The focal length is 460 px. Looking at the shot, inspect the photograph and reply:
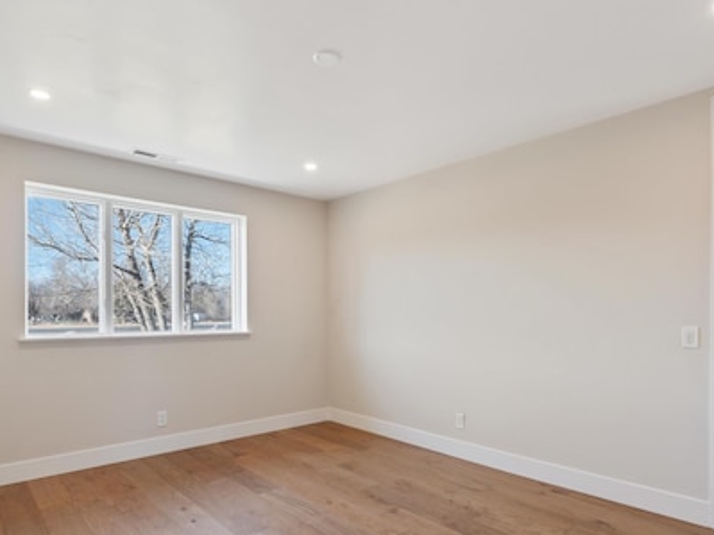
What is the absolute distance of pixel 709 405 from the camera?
2596mm

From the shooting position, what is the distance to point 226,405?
4539 mm

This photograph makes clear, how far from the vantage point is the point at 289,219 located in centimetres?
525

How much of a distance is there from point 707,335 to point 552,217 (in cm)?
128

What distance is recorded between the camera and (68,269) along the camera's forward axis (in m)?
3.87

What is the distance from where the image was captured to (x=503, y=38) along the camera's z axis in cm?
232

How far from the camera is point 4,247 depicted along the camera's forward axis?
352 cm

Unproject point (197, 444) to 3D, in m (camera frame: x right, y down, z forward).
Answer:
(-1.51, 1.70, 4.27)

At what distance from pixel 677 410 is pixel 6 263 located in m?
4.76

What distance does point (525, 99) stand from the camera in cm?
295

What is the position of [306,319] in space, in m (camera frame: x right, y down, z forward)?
(-0.57, 0.62, 5.29)

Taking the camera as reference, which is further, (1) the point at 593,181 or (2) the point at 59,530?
(1) the point at 593,181

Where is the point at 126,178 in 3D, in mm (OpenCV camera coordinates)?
(-2005, -757, 4149)

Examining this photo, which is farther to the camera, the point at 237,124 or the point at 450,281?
the point at 450,281

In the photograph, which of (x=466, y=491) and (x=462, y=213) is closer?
(x=466, y=491)

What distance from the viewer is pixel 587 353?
3.16m

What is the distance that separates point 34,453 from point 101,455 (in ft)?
1.51

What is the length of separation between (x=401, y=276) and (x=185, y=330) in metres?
2.18

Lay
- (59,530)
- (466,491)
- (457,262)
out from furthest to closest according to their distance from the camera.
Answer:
(457,262)
(466,491)
(59,530)

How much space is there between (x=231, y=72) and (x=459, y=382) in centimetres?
294

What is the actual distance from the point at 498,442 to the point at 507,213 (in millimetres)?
1872

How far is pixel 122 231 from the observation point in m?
4.18

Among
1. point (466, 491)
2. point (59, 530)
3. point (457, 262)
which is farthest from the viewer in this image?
point (457, 262)
